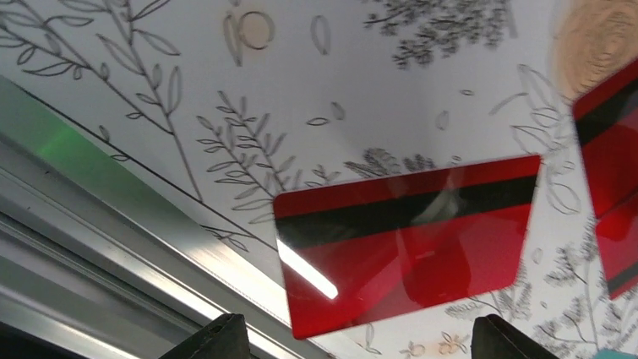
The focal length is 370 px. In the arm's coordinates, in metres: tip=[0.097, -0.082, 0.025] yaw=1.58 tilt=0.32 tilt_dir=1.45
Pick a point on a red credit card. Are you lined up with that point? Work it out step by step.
Red credit card: at (399, 244)
Where the gripper would land: (339, 280)
Gap right in the picture: about 0.019 m
Gap up in the picture: about 0.009 m
Picture right, in the arm's axes = (cos(yaw), sin(yaw)) = (cos(1.58), sin(1.58)) = (-0.009, 1.000)
Picture up, in the arm's axes = (-sin(yaw), cos(yaw)) = (-1.000, -0.009)
Move = gap right * picture right + gap up * picture up = 0.019 * (-0.009, 1.000) + 0.009 * (-1.000, -0.009) = (-0.009, 0.019) m
New position = tip + move = (0.097, -0.082) + (-0.009, 0.019) = (0.088, -0.063) m
Distance to move = sqrt((-0.009)^2 + 0.019^2) = 0.021 m
Lined up (within 0.02 m)? 0.021 >= 0.02, so no
